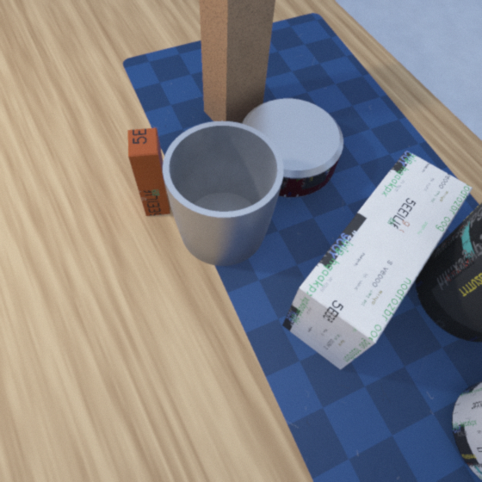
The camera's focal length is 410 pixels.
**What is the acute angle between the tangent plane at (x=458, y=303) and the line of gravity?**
0 deg

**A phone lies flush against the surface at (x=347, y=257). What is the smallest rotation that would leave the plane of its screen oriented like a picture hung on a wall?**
90 deg

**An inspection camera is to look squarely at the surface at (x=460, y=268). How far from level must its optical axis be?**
0 deg

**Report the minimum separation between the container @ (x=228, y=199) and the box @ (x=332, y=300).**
5 centimetres

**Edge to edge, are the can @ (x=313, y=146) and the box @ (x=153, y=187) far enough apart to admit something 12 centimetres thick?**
no

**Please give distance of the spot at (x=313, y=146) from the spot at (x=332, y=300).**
15 centimetres

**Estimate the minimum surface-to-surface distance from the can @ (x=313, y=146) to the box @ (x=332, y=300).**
4 centimetres

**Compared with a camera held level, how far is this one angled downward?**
62 deg

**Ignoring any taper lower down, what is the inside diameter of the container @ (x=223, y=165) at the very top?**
7 centimetres

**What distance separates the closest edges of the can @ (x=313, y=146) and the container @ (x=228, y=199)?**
1 centimetre

